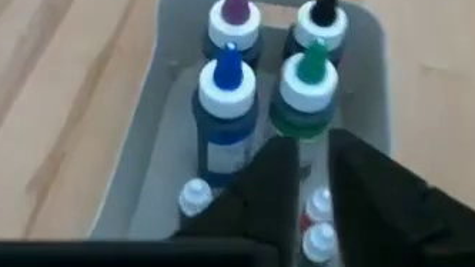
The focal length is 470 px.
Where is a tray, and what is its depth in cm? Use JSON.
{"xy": [137, 214], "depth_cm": 27.5}
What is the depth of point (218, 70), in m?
0.21
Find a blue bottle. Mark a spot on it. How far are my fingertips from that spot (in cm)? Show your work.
Where the fingertips would meet: at (312, 146), depth ≈ 10.9 cm
Blue bottle: at (226, 102), depth ≈ 21.7 cm
Forward = object depth − fingertip depth = 21.7 − 10.9 = 10.8 cm
Right of the fingertips ≈ -3.0 cm
Down from the fingertips ≈ -0.2 cm
Total distance = √(forward² + right² + down²) = √(10.8² + (-3.0)² + (-0.2)²) = 11.2 cm
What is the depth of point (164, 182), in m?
0.29
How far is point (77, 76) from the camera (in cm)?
33.2
